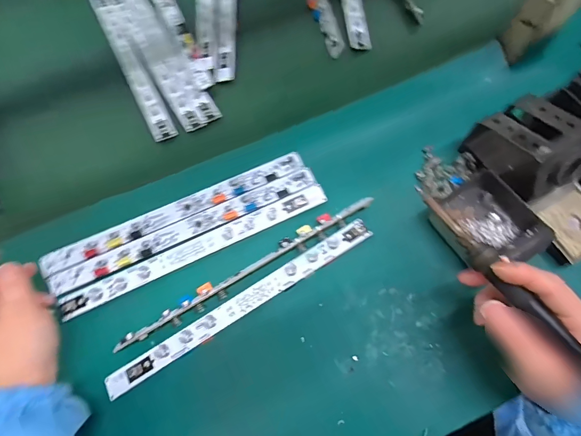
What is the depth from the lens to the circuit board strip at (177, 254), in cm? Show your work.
Edge pixels: (61, 310), (324, 191)
Real span parallel to the image plane ≈ 30.1 cm
Span in the image = √((324 − 61)² + (310 − 191)²) = 289 px
Focal length ≈ 360 px
Distance = focal length × real span / span in the image = 360 × 30.1 / 289 = 37.5 cm
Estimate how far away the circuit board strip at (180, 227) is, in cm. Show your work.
Edge pixels: (49, 289), (312, 176)
Real span parallel to the image plane ≈ 30.3 cm
Span in the image = √((312 − 49)² + (289 − 176)²) = 286 px
Distance = focal length × real span / span in the image = 360 × 30.3 / 286 = 38.1 cm
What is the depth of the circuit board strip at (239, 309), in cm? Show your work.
Edge pixels: (106, 390), (365, 225)
Real span parallel to the image plane ≈ 30.2 cm
Span in the image = √((365 − 106)² + (390 − 225)²) = 307 px
Distance = focal length × real span / span in the image = 360 × 30.2 / 307 = 35.4 cm
